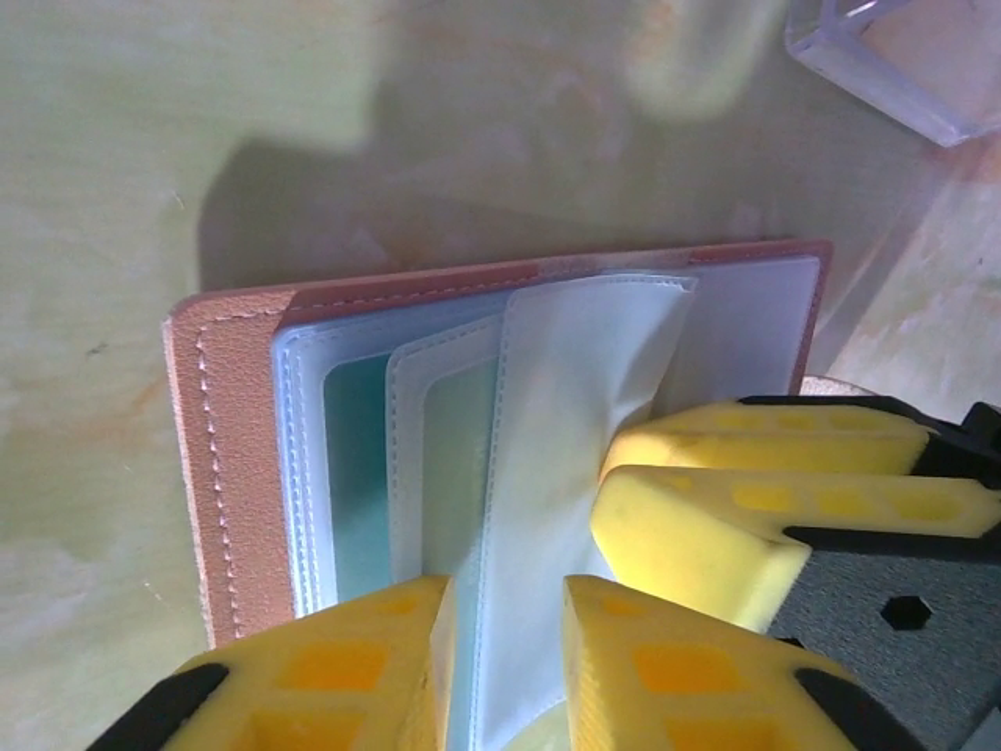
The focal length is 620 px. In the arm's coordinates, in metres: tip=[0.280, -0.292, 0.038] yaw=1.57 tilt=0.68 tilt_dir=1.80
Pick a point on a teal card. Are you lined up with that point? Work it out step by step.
Teal card: pixel (362, 471)
Spot straight below the gripper: (451, 519)
Gap right in the picture ~ -0.015 m
Gap up in the picture ~ 0.014 m
Picture right, in the arm's axes = (cos(yaw), sin(yaw)) = (cos(1.57), sin(1.57)) = (0.001, 1.000)
Picture up, in the arm's axes = (-sin(yaw), cos(yaw)) = (-1.000, 0.001)
Move = gap right * picture right + gap up * picture up = -0.015 * (0.001, 1.000) + 0.014 * (-1.000, 0.001) = (-0.014, -0.015) m
Goal = tip + move = (0.280, -0.292) + (-0.014, -0.015) = (0.266, -0.307) m
Length of the move = sqrt((-0.014)**2 + (-0.015)**2) = 0.021 m
Lined up (within 0.02 m)? 0.021 >= 0.02, so no
